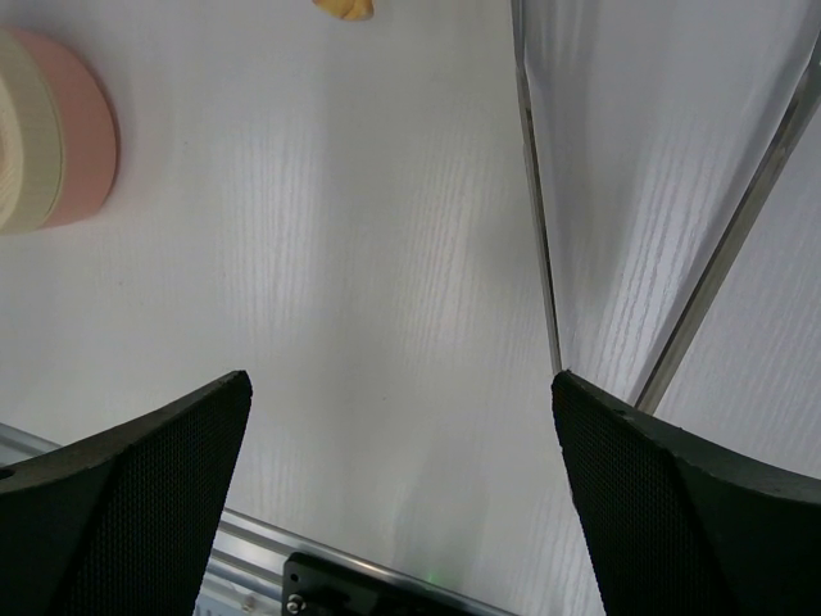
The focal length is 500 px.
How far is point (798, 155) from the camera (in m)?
0.203
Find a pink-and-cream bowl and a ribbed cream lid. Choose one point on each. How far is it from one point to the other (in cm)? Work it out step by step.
Pink-and-cream bowl: pixel (58, 134), depth: about 26.5 cm
Ribbed cream lid: pixel (30, 121), depth: about 25.4 cm
Offset in the image plane: about 0.7 cm
Depth offset = 26.5 - 25.4 = 1.1 cm
Straight-line distance = sqrt(offset in the image plane^2 + depth offset^2) = sqrt(0.7^2 + 1.1^2) = 1.3 cm
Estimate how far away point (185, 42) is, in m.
0.276
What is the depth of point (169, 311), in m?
0.334
